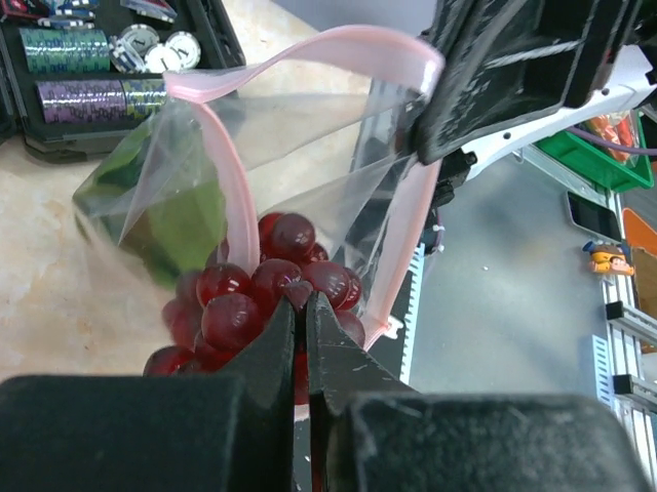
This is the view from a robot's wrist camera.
depth of the spot at pixel (416, 113): 133 mm
how much farther the spot at pixel (427, 339) is than the spot at pixel (366, 28): 419 mm
estimated depth of the spot at pixel (282, 180): 162 mm
the spot at pixel (209, 182) depth estimate: 159 mm
